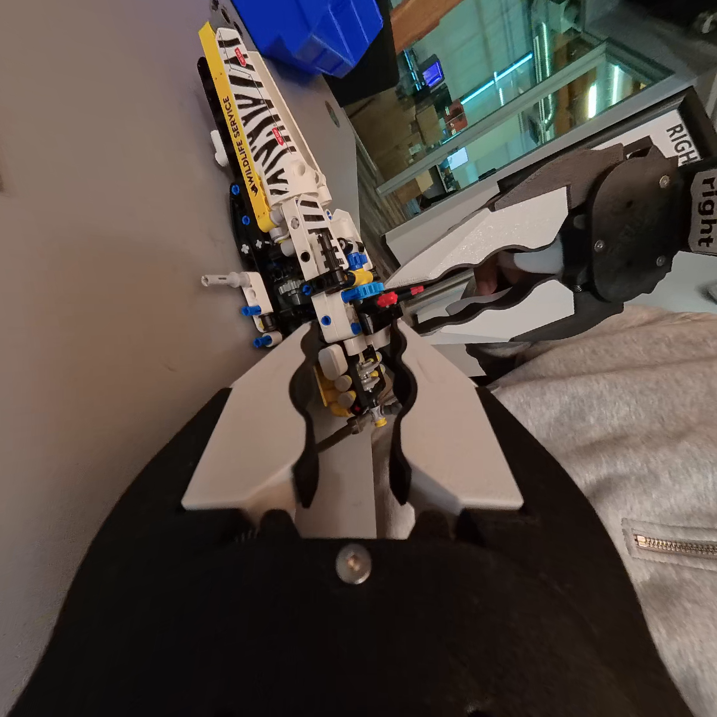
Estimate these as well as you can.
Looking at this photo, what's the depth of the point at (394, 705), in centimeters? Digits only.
3.7
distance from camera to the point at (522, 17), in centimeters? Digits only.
432.5
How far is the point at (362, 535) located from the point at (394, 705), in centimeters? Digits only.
16.2
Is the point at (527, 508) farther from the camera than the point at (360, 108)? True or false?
False
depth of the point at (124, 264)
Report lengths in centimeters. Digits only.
11.2
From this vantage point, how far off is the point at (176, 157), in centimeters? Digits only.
15.2
